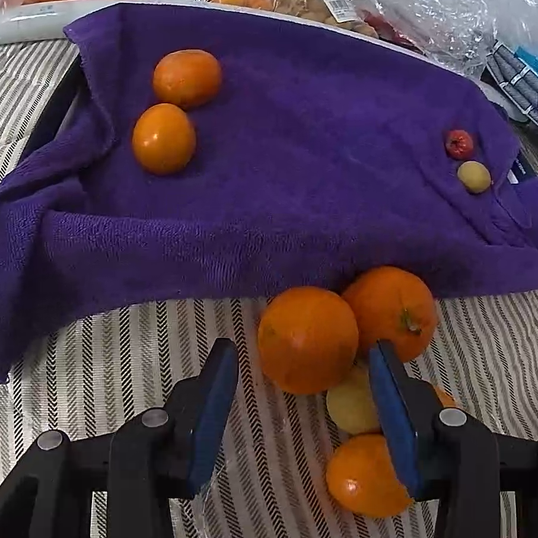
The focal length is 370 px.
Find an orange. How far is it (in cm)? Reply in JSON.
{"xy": [308, 334], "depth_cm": 11.8}
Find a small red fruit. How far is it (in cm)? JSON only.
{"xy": [459, 144], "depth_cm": 25.2}
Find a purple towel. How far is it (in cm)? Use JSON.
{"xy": [321, 171], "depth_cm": 20.2}
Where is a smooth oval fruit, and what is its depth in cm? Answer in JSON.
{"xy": [162, 133], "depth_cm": 15.2}
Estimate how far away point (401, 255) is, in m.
0.15
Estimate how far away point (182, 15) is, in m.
0.21
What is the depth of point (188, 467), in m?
0.07
